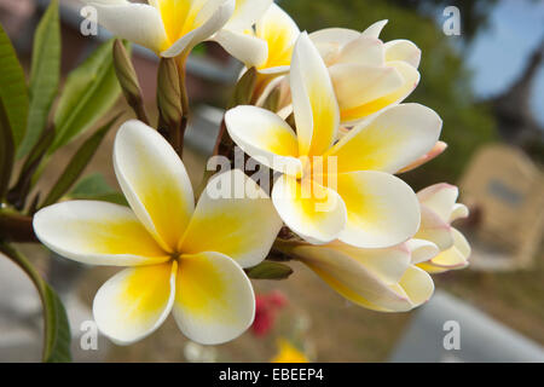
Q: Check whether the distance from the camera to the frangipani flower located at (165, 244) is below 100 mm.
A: No
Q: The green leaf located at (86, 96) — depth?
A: Estimated at 394 mm.
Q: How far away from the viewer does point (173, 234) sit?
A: 265 mm from the camera.
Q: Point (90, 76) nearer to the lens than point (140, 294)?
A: No
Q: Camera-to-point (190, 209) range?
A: It's 265 mm away.
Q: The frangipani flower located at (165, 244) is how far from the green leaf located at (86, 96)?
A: About 154 mm apart.
